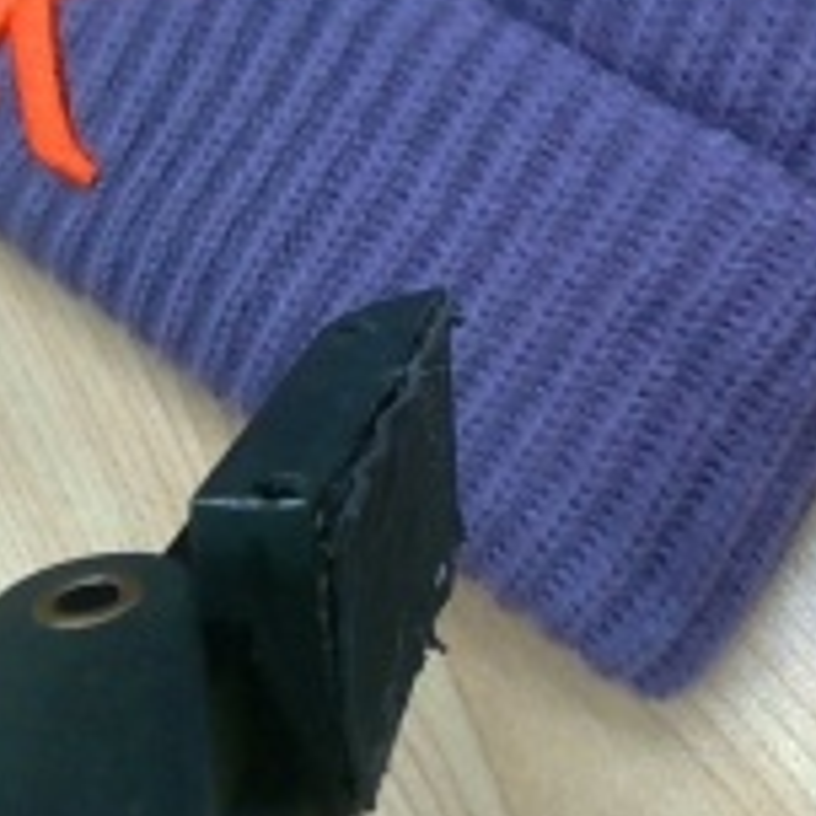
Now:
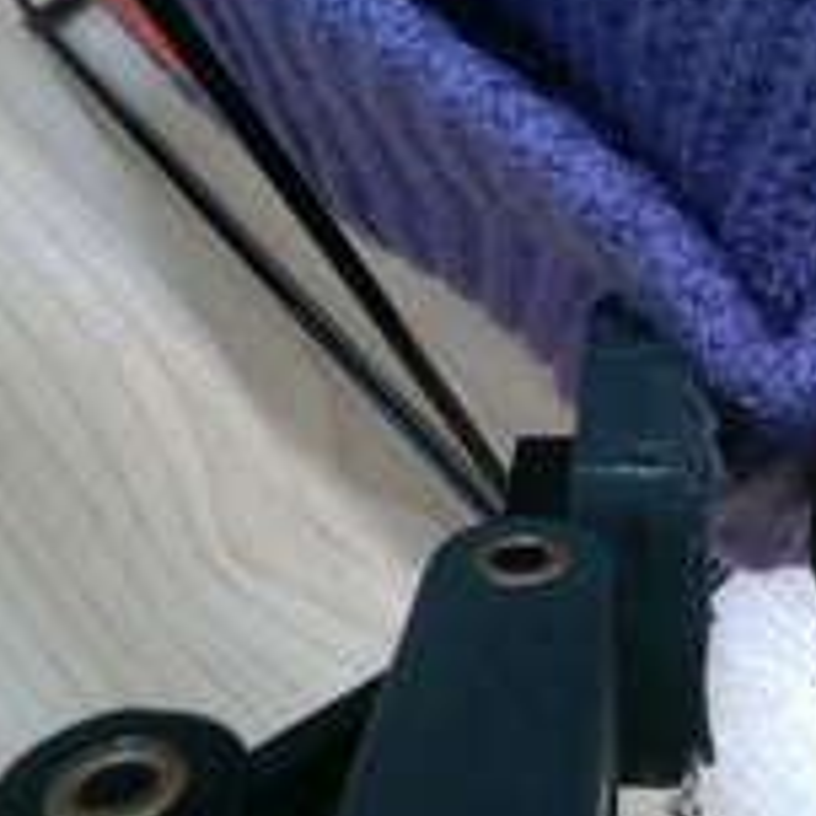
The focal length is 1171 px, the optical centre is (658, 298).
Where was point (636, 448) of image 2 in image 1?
on the gripper
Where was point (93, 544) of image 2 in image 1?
out of view
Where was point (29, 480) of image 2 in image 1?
out of view
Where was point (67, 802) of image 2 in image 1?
on the gripper
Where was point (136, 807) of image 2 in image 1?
on the gripper
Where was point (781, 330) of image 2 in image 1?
moved
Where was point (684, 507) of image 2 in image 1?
on the gripper
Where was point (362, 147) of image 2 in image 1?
on the gripper
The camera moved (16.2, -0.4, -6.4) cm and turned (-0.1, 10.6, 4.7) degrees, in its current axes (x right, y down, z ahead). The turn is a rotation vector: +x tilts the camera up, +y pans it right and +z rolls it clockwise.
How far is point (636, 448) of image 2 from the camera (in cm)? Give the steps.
Match in image 1: it moves with the camera, so can't triangulate
Estimated depth ≈ 7.5 cm
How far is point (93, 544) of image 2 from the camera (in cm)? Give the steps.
Match in image 1: out of view, so can't triangulate
Estimated depth ≈ 21.5 cm
